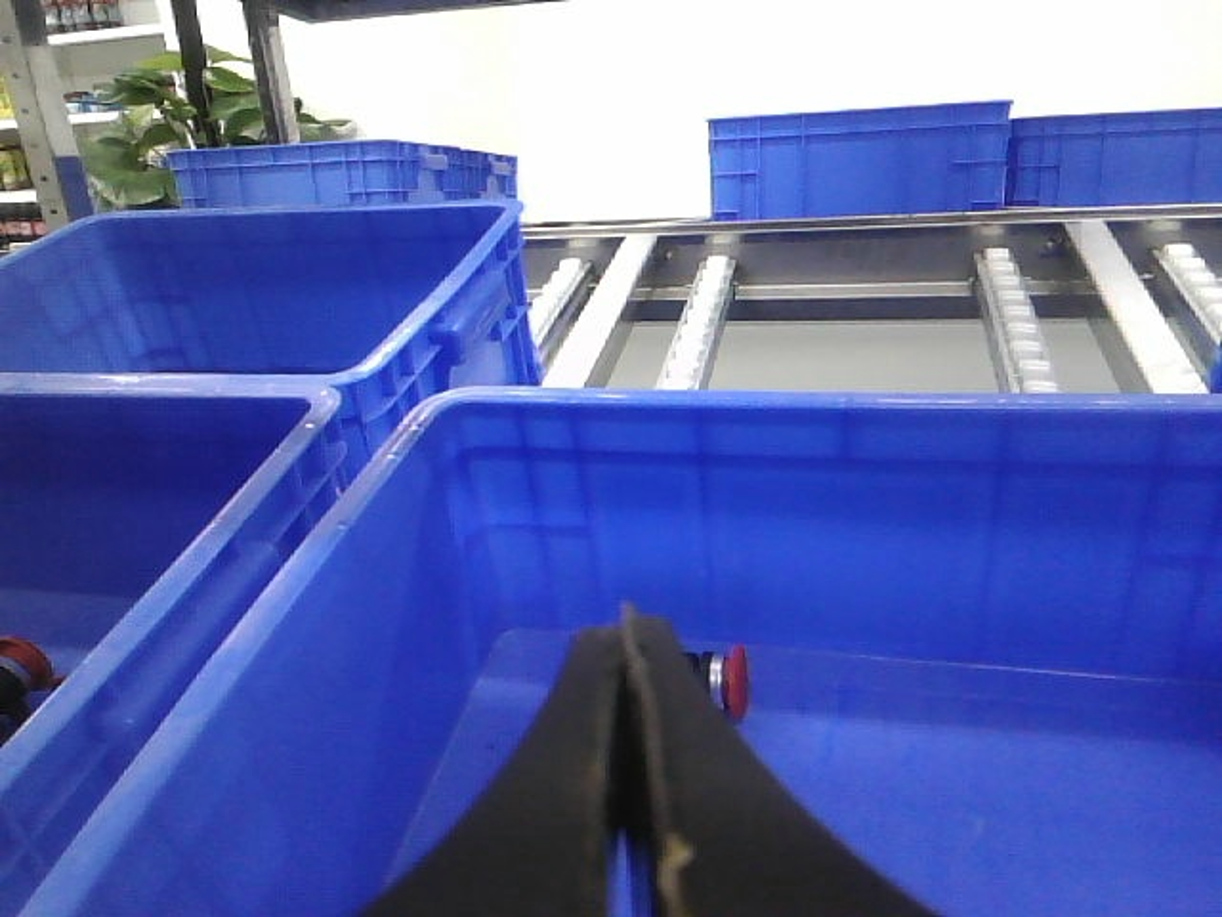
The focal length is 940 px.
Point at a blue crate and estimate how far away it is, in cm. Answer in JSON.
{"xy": [927, 157], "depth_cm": 136.7}
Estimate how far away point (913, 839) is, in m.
0.425
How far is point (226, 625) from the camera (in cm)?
39.8
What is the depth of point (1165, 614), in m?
0.460
